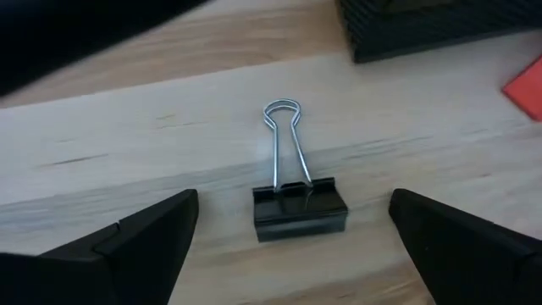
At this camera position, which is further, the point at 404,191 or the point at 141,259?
the point at 404,191

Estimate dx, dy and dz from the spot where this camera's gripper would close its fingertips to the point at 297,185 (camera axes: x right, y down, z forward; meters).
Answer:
(0.000, -0.007, 0.002)

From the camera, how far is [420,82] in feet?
0.40

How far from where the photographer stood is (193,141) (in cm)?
11.8

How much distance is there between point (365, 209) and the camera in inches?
4.36

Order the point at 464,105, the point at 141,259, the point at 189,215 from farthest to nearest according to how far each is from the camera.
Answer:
the point at 464,105
the point at 189,215
the point at 141,259

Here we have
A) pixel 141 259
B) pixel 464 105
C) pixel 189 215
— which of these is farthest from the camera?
pixel 464 105

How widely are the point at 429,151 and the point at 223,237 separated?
0.09 m

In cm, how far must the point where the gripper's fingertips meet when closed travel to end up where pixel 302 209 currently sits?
0.8

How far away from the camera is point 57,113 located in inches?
4.79

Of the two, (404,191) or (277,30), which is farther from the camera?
(277,30)

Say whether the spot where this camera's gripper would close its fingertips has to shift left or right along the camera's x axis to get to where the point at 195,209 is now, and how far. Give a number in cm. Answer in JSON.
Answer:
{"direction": "left", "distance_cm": 4.0}

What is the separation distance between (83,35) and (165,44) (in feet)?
0.13

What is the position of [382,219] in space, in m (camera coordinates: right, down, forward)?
(0.044, 0.025, 0.110)

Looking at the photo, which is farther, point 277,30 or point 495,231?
point 277,30

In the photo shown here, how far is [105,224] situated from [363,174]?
0.11 m

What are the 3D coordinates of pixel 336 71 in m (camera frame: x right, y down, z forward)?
(0.028, -0.038, 0.122)

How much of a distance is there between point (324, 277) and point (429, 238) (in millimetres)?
42

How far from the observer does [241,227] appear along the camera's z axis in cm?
11.1

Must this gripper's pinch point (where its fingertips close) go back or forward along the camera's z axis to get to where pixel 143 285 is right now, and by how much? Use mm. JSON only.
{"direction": "back", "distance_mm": 39}

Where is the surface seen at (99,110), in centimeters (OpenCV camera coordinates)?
(-7.8, -2.0, 12.2)

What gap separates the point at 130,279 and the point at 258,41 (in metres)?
0.11

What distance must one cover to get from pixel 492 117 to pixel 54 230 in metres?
0.19

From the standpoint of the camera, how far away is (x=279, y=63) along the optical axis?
0.406ft

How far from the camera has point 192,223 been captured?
102 millimetres

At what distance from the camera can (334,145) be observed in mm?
116

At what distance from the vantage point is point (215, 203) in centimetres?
11.3
